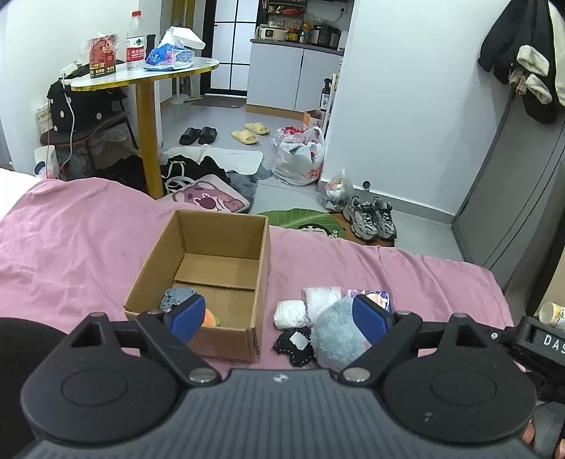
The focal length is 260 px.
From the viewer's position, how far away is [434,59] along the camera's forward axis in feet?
2.78

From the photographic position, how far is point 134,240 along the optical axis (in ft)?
1.44

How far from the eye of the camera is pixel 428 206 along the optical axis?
53.74 inches

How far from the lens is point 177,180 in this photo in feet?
3.92

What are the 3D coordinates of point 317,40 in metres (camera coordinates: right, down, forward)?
(0.358, -1.822, 1.931)

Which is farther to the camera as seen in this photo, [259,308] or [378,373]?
[259,308]

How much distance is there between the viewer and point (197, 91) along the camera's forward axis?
8.580 feet

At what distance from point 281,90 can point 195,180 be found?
1491 mm

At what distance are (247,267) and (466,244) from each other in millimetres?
1362

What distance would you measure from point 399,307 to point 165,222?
0.45 metres

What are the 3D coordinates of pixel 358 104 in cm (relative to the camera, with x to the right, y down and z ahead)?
(38.5, -63.9, 112.5)

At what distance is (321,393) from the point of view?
0.05 meters

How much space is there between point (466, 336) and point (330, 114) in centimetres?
143.9

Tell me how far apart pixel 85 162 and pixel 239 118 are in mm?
1493

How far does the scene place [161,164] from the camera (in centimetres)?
126.0

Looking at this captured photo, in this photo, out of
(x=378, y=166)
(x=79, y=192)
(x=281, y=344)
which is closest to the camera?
(x=281, y=344)

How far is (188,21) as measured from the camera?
203.6 cm

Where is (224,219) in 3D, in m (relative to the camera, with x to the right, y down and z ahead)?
(-0.083, -0.024, 0.392)

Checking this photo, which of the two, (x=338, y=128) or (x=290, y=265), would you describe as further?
(x=338, y=128)

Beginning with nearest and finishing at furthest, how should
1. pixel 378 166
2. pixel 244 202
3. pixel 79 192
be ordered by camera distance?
1. pixel 79 192
2. pixel 244 202
3. pixel 378 166

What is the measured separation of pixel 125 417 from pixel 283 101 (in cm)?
253.9

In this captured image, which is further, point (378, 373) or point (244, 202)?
point (244, 202)

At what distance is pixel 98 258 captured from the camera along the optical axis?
395 mm
